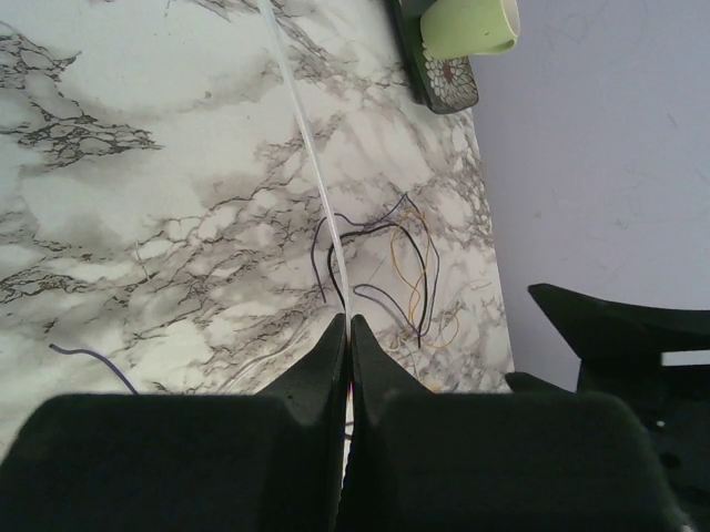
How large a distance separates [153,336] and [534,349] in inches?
27.54

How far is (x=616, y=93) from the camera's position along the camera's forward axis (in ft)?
2.14

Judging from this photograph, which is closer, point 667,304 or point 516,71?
point 667,304

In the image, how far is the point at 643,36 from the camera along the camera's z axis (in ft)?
2.04

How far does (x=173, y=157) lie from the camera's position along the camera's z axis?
257 mm

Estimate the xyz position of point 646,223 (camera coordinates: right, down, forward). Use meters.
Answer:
(0.443, -0.067, 0.653)

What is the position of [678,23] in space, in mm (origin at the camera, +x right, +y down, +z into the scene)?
(451, -340, 601)

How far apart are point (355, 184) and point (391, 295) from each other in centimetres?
11.5

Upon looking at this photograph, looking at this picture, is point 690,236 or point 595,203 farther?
point 595,203

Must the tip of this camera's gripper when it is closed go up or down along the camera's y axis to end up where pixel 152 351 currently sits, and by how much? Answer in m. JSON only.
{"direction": "down", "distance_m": 0.028}

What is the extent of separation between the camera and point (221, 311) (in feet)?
0.89

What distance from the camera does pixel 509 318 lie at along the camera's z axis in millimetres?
791

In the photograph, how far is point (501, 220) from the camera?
775 millimetres

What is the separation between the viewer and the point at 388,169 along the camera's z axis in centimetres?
46.0

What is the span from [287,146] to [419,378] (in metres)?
0.27

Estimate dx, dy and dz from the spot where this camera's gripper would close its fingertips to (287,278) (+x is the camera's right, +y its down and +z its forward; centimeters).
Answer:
(-4.3, -1.0, 17.2)

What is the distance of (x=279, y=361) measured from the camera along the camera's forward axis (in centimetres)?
30.5

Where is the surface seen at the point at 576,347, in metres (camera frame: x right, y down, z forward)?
(0.154, 0.055, 0.299)

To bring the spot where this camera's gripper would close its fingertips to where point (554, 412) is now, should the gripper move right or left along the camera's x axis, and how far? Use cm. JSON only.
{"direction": "right", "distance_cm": 2.1}

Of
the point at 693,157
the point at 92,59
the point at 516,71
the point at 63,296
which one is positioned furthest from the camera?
the point at 516,71

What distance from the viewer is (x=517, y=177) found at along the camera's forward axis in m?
0.75

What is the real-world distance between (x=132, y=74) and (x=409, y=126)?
336 millimetres

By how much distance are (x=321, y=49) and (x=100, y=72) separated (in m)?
0.21

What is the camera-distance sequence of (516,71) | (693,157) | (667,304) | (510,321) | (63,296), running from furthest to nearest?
(510,321) → (516,71) → (667,304) → (693,157) → (63,296)

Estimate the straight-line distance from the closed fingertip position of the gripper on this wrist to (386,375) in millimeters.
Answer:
60

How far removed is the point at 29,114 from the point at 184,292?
11.3cm

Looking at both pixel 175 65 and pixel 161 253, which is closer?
pixel 161 253
